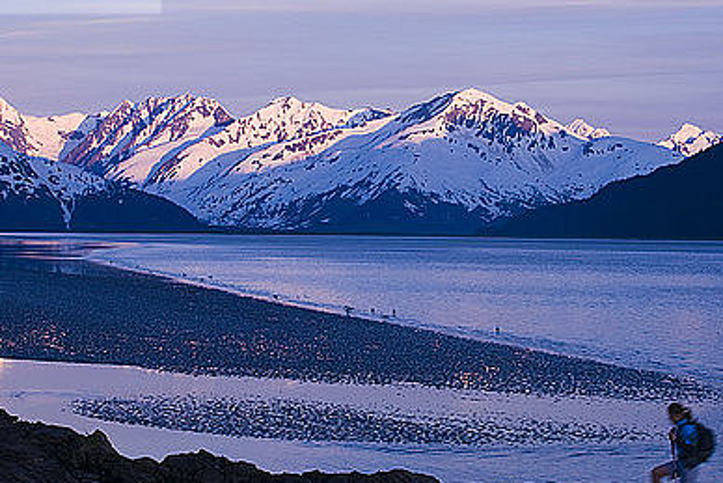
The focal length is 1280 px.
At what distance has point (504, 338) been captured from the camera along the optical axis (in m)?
57.0

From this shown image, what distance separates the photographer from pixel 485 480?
23904 mm

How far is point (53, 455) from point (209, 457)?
108 inches

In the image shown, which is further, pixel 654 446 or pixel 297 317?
pixel 297 317

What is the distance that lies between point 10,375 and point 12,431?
16.7 metres

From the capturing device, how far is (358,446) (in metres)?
27.3

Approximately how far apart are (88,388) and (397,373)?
1024 centimetres

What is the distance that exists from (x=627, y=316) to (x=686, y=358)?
77.2ft

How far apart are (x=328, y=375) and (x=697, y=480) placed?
17743 millimetres

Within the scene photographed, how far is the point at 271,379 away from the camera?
3884 centimetres

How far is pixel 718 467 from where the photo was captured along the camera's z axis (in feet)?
84.0

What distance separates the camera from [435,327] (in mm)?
62308

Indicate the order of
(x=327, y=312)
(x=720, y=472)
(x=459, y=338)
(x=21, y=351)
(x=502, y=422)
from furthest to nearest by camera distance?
(x=327, y=312) > (x=459, y=338) > (x=21, y=351) > (x=502, y=422) > (x=720, y=472)

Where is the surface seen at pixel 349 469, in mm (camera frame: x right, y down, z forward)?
(-233, 4417, 24860)

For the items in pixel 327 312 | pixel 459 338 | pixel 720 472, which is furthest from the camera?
pixel 327 312

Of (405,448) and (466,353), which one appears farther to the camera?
(466,353)

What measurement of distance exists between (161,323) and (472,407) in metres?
27.3

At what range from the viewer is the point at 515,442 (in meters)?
28.1

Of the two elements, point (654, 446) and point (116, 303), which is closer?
point (654, 446)

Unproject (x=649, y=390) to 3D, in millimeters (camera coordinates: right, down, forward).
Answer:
(8812, 4570, 38691)

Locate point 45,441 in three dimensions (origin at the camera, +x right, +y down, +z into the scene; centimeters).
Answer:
(-535, 339, 2205)

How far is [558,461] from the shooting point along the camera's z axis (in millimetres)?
25883

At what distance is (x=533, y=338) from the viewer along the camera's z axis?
57.6 m
